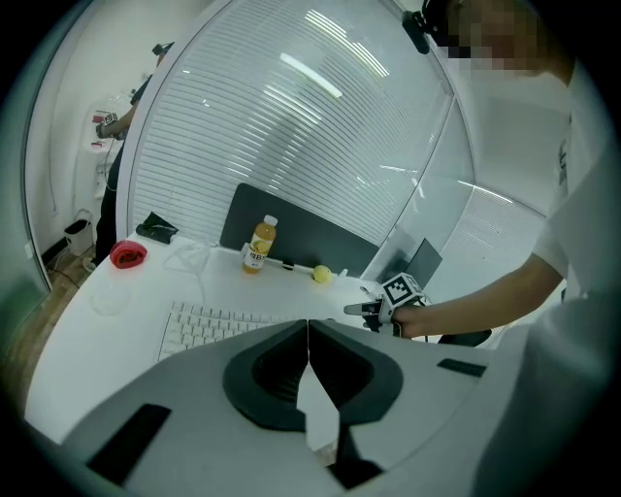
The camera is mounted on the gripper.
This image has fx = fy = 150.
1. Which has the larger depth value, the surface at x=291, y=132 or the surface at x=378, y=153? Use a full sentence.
For the surface at x=291, y=132 versus the surface at x=378, y=153, the deeper object is the surface at x=378, y=153.
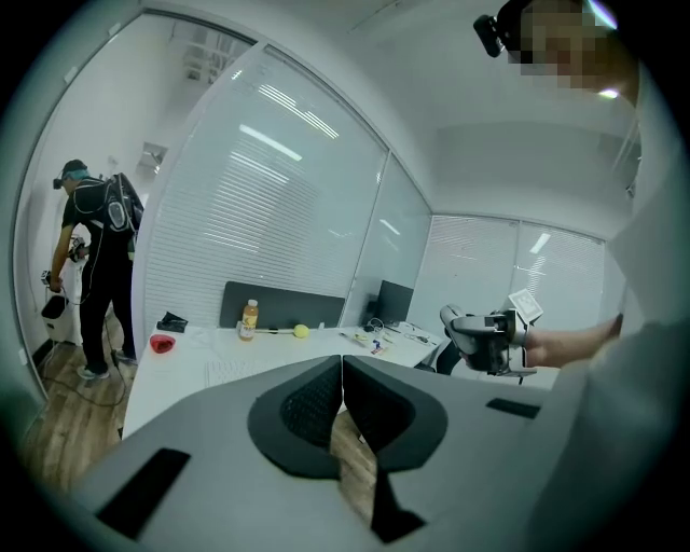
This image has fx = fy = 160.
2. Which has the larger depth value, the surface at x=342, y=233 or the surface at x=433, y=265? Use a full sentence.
For the surface at x=342, y=233 versus the surface at x=433, y=265, the deeper object is the surface at x=433, y=265.
